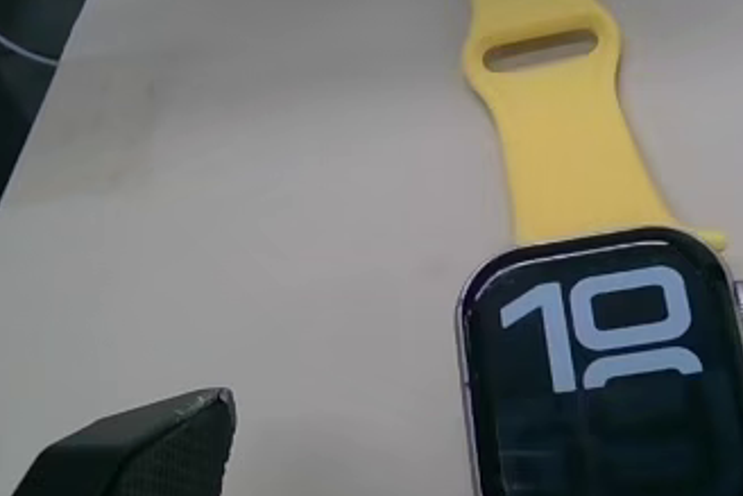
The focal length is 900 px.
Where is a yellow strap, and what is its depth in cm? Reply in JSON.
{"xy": [571, 157], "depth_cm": 13.9}
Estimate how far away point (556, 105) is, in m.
0.146
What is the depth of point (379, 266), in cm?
13.6
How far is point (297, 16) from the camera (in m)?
0.181
